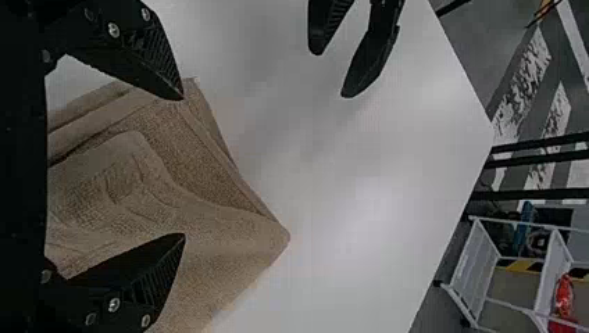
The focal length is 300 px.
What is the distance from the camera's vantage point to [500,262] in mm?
2132

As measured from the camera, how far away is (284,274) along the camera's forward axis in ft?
1.087

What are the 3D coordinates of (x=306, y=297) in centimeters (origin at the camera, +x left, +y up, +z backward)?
(-0.8, -15.1, -34.3)

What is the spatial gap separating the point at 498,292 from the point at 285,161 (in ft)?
7.505

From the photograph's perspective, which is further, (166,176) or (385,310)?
(385,310)

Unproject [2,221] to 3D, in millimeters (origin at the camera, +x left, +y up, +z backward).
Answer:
(88, -17, -89)

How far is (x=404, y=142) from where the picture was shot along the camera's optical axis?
47.3 cm

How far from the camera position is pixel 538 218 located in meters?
2.260

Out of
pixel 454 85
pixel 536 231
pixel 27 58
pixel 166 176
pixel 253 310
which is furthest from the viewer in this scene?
pixel 536 231

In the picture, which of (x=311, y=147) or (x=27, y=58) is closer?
(x=27, y=58)

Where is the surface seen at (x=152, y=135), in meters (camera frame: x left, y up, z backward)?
(0.123, 0.025, -0.251)

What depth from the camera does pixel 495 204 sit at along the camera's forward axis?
2.281 metres

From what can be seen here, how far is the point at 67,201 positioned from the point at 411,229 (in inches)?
16.66

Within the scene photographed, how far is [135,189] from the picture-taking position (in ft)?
0.754

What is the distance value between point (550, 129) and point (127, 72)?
164.17 inches

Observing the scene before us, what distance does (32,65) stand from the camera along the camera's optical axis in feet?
0.306

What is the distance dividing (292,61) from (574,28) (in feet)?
17.396

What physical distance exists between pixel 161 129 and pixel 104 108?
4.3cm

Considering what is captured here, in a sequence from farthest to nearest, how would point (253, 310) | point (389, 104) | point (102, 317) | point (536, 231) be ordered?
point (536, 231), point (389, 104), point (253, 310), point (102, 317)

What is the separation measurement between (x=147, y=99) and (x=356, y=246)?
0.295 m

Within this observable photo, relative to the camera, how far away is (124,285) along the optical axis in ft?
0.407

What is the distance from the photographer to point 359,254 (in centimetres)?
39.5

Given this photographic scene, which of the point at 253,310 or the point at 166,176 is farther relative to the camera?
the point at 253,310
